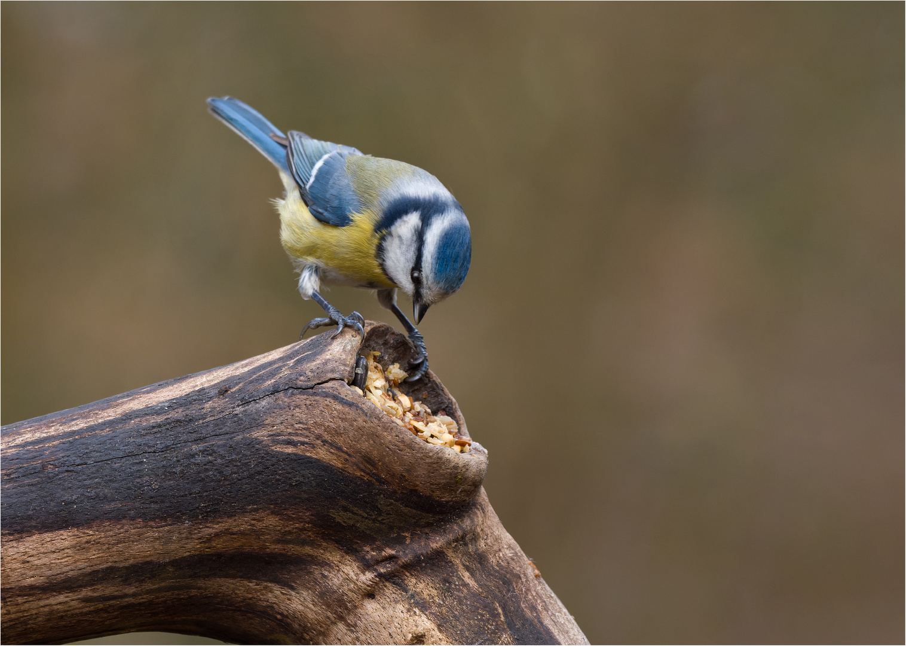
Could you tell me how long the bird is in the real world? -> Probably 10.6 centimeters.
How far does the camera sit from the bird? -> It's 31.6 centimeters away.
